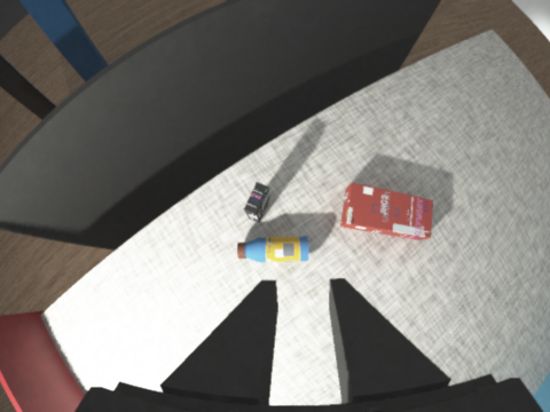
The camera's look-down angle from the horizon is 78°.
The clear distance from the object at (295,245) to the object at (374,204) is 7.0 cm.
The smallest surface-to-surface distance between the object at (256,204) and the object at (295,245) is 2.9 cm.
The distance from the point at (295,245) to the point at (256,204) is 9.9 cm.
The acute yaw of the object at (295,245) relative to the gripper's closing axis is 1°.
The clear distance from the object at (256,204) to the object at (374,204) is 14.0 cm.
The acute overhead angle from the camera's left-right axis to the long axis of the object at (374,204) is 11°.
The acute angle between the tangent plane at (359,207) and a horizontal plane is 0°.
